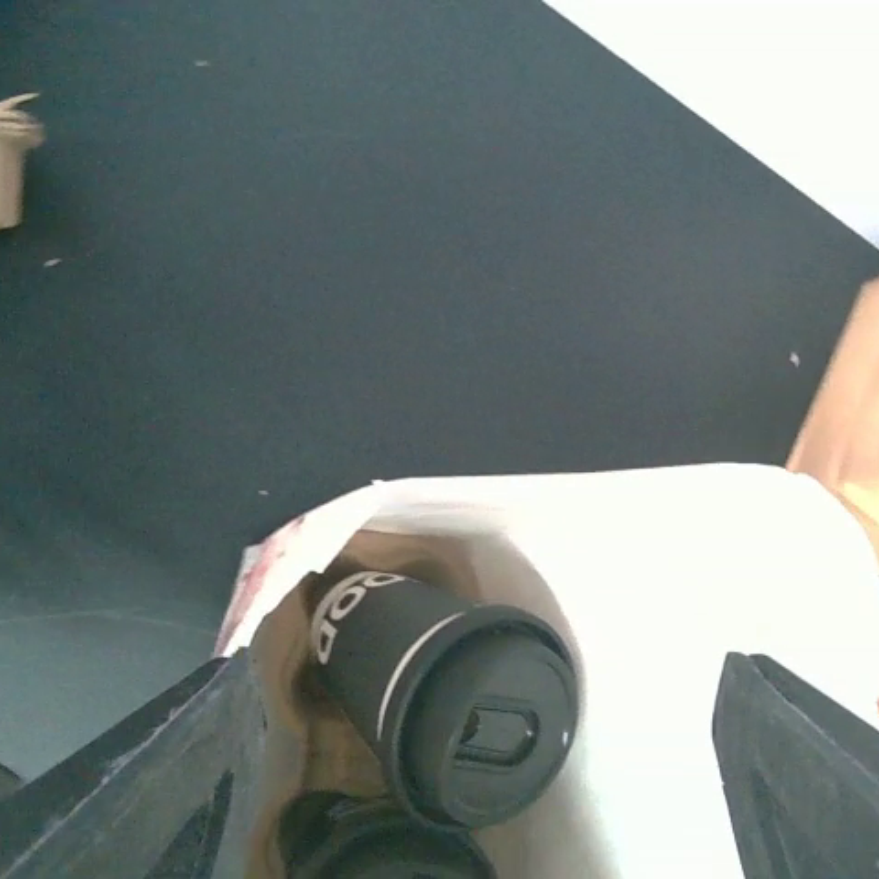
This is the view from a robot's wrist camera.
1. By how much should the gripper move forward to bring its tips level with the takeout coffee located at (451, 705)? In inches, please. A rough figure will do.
Around 4 in.
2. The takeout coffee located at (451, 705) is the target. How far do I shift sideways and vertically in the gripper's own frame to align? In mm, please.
12 mm to the left; 121 mm down.
